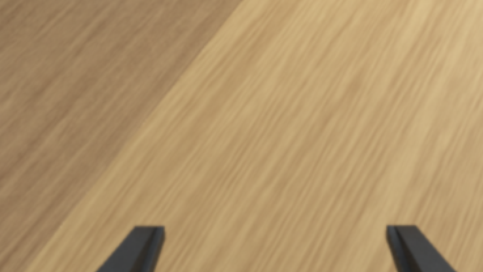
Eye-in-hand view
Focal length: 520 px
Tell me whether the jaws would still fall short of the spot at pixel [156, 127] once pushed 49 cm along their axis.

no

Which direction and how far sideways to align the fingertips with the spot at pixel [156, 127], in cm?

12.7 cm left

